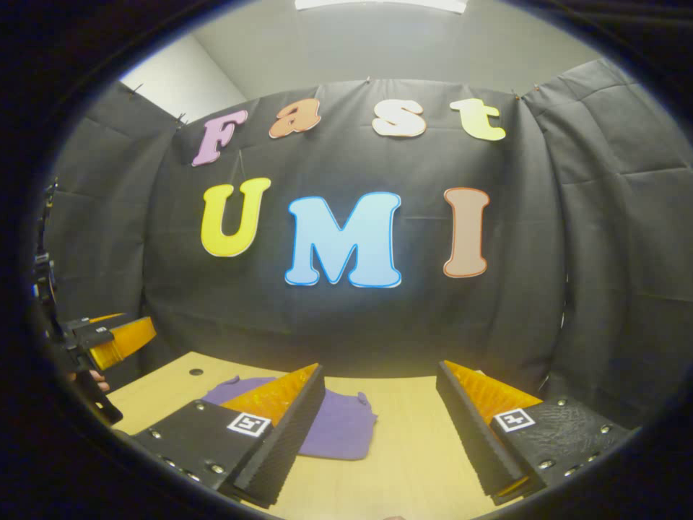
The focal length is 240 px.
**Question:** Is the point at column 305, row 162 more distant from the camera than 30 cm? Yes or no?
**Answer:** yes

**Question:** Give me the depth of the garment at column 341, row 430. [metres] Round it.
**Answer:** 0.36 m

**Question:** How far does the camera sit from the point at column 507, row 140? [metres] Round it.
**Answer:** 0.56 m

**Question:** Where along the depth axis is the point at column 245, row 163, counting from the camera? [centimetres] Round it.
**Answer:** 76 cm

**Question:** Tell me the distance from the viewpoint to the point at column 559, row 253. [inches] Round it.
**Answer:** 19 in

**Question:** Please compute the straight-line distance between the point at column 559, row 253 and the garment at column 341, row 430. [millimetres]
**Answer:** 808 mm

